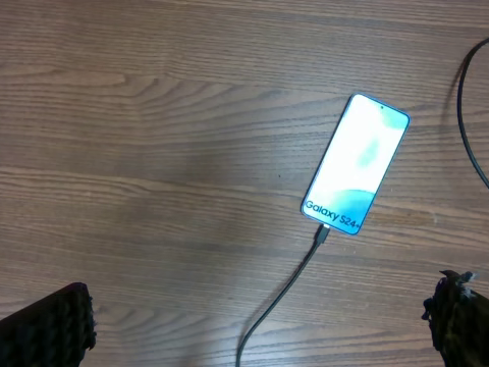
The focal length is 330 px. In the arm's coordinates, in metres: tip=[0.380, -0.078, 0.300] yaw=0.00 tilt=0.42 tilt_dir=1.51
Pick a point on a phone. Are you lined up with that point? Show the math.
Phone: at (370, 132)
Where the gripper would land: (244, 203)
Gap right in the picture ≈ 0.147 m
Gap up in the picture ≈ 0.087 m
Picture right, in the arm's axes = (cos(yaw), sin(yaw)) = (cos(0.00), sin(0.00)) = (1.000, 0.000)
Picture up, in the arm's axes = (-sin(yaw), cos(yaw)) = (0.000, 1.000)
Move = gap right × picture right + gap up × picture up = 0.147 × (1.000, 0.000) + 0.087 × (0.000, 1.000) = (0.147, 0.087) m
Target = tip + move = (0.380, -0.078) + (0.147, 0.087) = (0.527, 0.009) m
Distance to move = √(0.147² + 0.087²) = 0.171 m
Lined up (within 0.02 m)? 0.171 ≥ 0.02, so no
